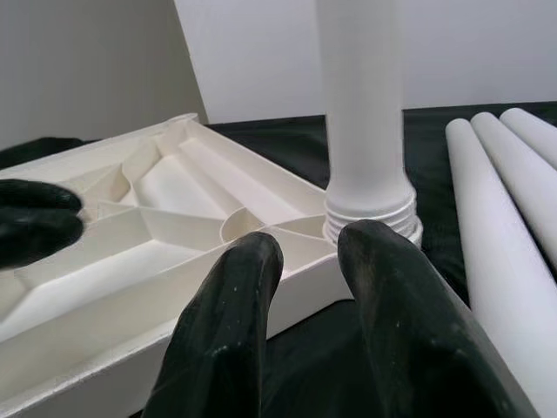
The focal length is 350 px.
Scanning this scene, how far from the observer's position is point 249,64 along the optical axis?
0.535 metres

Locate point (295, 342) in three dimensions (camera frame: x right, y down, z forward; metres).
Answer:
(0.008, 0.066, 0.167)

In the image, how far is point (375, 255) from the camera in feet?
0.249

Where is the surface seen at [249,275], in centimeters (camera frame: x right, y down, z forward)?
(-0.6, 1.4, 7.0)

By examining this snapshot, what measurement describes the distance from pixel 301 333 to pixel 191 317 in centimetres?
11.8

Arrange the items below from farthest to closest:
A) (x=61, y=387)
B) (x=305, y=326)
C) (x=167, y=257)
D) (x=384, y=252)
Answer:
(x=167, y=257)
(x=305, y=326)
(x=61, y=387)
(x=384, y=252)

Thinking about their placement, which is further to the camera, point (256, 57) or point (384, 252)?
point (256, 57)

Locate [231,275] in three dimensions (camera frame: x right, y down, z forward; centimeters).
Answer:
(-0.9, 1.4, 7.0)

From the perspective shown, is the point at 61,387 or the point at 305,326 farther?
the point at 305,326

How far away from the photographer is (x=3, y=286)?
0.245 meters

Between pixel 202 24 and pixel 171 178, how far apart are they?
27.5cm

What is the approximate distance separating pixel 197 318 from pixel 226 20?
21.64 inches

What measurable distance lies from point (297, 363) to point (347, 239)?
0.088 meters

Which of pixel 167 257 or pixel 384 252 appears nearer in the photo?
pixel 384 252

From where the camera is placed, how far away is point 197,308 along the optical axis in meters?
0.064

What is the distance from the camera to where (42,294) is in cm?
25.0

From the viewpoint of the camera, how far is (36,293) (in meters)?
0.252

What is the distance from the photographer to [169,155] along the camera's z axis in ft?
1.640

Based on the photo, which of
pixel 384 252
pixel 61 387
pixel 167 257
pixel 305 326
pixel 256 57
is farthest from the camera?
pixel 256 57

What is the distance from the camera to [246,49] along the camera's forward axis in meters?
0.527

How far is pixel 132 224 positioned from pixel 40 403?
0.559 feet

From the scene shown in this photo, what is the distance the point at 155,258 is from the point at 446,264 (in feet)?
0.652

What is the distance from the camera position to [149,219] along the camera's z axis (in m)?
0.284
